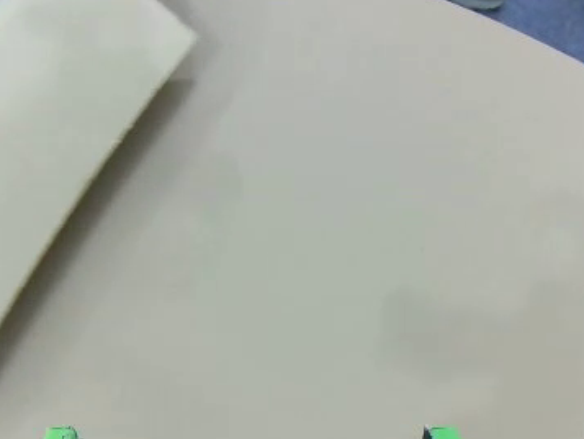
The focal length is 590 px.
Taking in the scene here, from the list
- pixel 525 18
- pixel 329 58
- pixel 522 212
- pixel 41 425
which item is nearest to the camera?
pixel 41 425

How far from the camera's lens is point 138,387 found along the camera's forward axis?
381 mm

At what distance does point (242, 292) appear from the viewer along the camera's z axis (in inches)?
15.69

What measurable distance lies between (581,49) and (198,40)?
1416mm

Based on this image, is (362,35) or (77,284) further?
(362,35)

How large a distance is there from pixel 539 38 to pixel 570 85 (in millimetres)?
1230

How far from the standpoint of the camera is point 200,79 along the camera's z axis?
0.45 metres

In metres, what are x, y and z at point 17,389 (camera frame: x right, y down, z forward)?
(-0.198, 0.117, 0.380)

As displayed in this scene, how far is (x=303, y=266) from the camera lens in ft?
1.32

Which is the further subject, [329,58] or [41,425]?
[329,58]

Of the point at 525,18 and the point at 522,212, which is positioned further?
the point at 525,18

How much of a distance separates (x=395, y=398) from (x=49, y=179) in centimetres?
26.8

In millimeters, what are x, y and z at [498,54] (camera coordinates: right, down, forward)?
(166, -137, 452)

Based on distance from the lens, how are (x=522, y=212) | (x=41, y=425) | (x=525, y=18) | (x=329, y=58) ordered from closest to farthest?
(x=41, y=425), (x=522, y=212), (x=329, y=58), (x=525, y=18)

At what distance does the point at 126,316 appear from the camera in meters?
0.39

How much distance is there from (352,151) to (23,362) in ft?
0.93

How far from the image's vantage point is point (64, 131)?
0.36m

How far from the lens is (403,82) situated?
44.3 cm

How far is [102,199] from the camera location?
0.42 metres

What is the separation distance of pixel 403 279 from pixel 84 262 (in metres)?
0.23

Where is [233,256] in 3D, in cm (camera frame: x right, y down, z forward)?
(-4.1, 2.5, 40.6)

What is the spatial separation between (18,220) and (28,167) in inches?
1.33

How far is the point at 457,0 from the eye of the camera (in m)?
1.51
